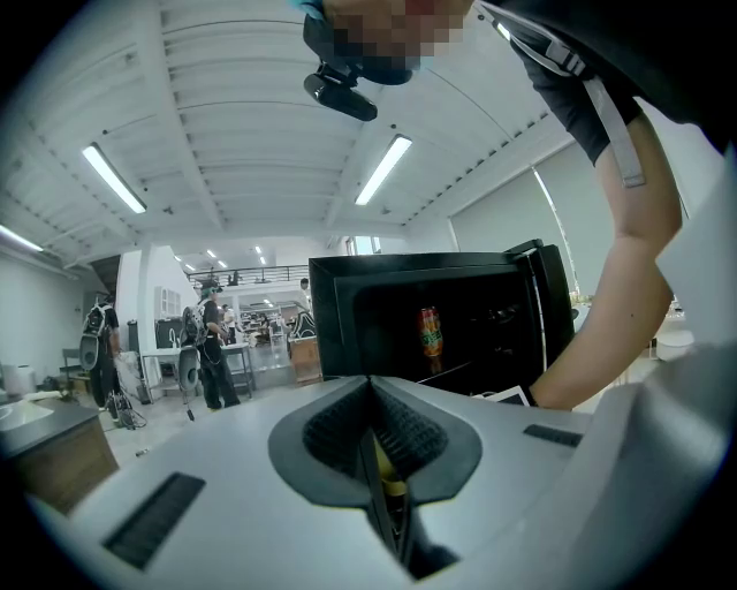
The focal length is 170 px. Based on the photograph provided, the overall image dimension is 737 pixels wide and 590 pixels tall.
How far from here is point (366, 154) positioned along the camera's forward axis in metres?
2.14

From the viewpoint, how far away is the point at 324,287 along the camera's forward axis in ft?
0.62

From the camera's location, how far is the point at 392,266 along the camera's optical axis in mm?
218

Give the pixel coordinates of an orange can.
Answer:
(431, 335)

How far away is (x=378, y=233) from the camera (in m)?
3.92

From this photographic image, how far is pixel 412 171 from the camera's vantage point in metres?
2.48

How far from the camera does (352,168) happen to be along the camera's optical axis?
93.28 inches

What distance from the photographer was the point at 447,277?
0.775 ft

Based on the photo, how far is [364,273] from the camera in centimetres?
20.7

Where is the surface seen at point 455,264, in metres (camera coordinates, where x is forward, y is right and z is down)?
(0.245, 0.131, -0.045)
